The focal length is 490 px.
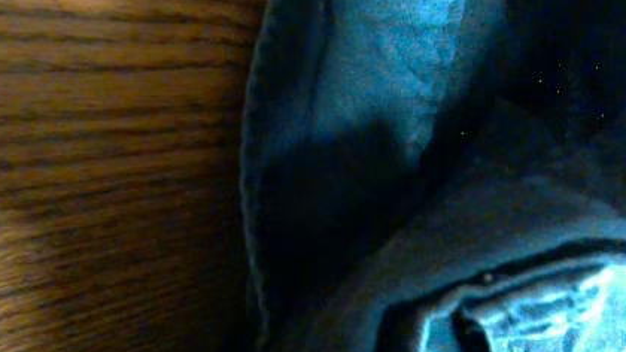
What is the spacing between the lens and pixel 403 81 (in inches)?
3.48

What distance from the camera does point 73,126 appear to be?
6.0 cm

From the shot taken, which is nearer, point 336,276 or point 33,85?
point 33,85

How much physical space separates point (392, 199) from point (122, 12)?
0.184ft

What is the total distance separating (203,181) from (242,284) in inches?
1.00

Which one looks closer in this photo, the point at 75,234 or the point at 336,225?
the point at 75,234

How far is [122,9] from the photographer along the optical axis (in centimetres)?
6.0

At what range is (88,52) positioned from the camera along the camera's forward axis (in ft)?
0.193

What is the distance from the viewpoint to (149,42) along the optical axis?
64 mm

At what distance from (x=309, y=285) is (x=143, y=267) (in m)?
0.029

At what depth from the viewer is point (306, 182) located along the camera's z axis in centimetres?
8.6

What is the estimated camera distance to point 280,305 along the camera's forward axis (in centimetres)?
8.7

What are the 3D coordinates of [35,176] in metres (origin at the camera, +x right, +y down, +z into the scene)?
(-0.036, 0.000, 0.059)

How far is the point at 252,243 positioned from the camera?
85 mm

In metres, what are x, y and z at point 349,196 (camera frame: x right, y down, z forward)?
(0.006, 0.004, 0.088)

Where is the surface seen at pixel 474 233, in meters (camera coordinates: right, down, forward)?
(0.025, 0.009, 0.077)

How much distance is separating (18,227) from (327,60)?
0.053 m

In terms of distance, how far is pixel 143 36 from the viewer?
0.063 meters

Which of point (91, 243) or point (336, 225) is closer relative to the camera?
point (91, 243)

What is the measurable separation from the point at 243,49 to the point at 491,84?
0.049 metres

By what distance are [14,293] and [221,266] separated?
35 millimetres
